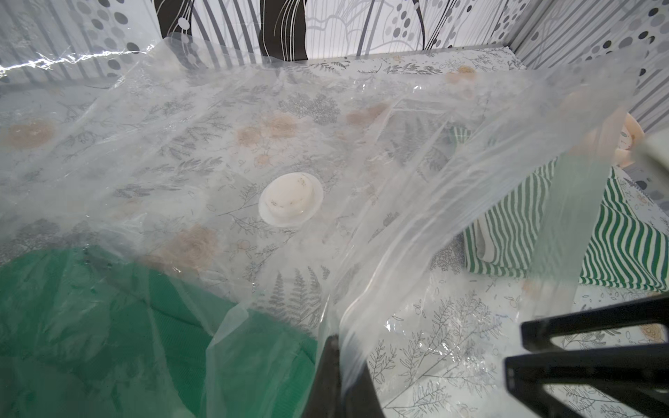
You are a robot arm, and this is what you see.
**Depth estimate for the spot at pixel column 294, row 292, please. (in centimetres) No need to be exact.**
22

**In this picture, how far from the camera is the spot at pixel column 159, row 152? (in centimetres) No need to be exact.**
26

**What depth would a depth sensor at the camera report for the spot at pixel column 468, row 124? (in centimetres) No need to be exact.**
36

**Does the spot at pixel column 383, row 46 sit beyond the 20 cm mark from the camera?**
yes

